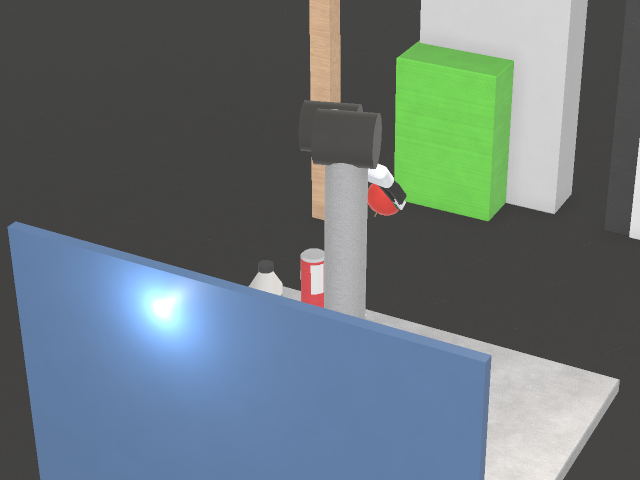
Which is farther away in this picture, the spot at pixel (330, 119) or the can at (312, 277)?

the can at (312, 277)

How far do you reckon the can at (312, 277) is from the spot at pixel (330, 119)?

0.7 m

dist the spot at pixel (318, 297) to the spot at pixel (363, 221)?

0.6 m

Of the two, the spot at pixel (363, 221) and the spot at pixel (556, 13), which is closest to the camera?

the spot at pixel (363, 221)

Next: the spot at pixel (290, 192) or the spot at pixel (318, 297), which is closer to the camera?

the spot at pixel (318, 297)

